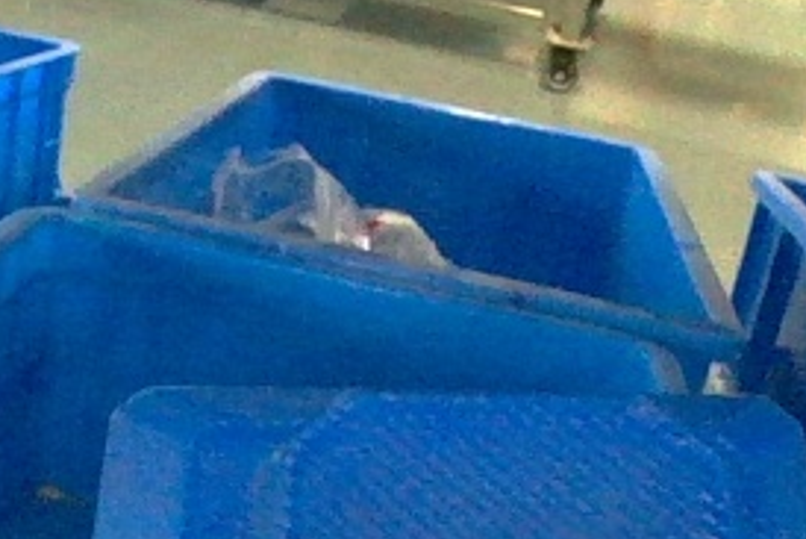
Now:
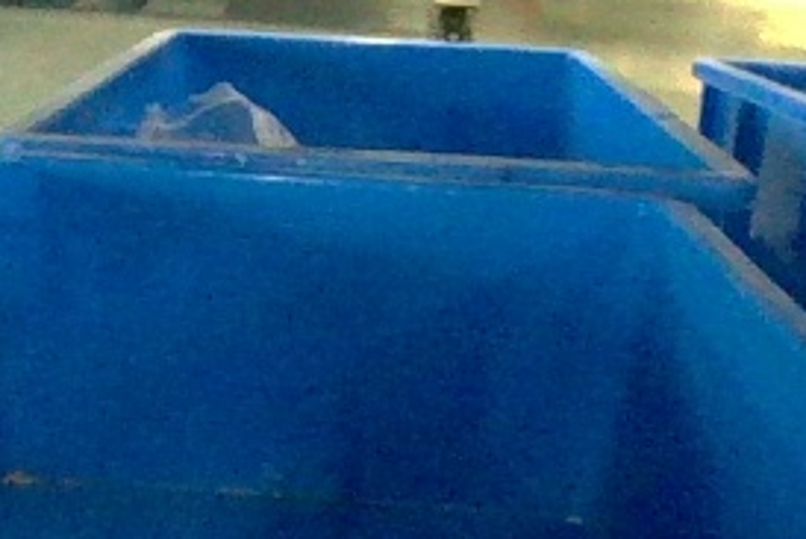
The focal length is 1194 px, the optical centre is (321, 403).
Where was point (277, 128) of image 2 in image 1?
[339, 193]
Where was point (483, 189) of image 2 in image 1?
[492, 313]
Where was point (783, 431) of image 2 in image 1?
out of view
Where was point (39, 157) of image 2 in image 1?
[107, 223]
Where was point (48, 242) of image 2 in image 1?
[105, 297]
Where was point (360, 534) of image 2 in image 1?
out of view
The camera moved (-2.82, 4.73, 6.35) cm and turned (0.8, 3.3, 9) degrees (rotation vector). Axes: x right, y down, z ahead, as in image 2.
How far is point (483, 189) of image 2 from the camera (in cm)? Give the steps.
Match in image 1: (492, 313)
Lens distortion: small
Corrected for the turn = (492, 313) rotated by (-0.8, -3.3, -9) degrees = (408, 310)
Disparity in y = 310 - 189 = 121 px
Pixels from centre = 310 - 403 = -93 px
Depth = (focal length * move down - pixels from centre * move ahead) / disparity = (1194 * 4.73 - (-93) * 6.35) / 121 = (5647.62 - (-590.55)) / 121 = 6238.17 / 121 = 51.6 cm
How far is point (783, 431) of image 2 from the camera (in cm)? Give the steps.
Match in image 1: out of view, so can't triangulate
Depth: about 34.6 cm
